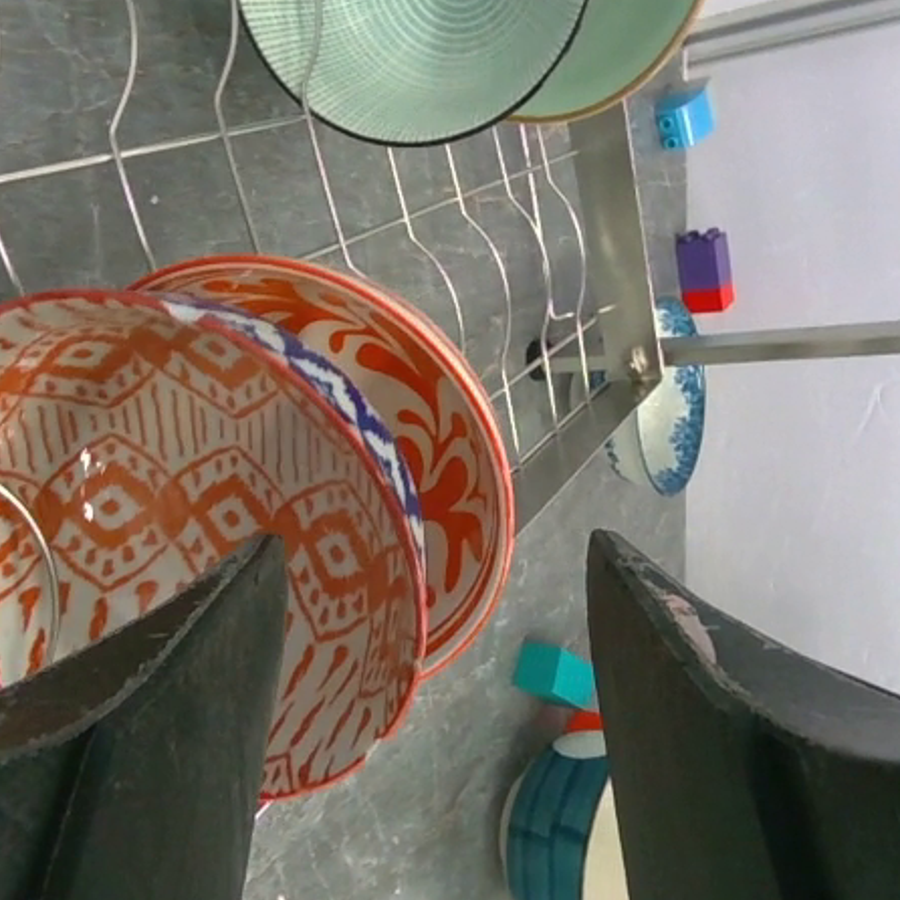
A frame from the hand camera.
Straight-line range from the fingertips to the teal block at (x=551, y=675): 347 millimetres.
The red-orange patterned bowl at (x=338, y=311) lies to the gripper's left.
The fingertips would draw even with the red-orange patterned bowl at (x=338, y=311) after a forward move of 63 millimetres.
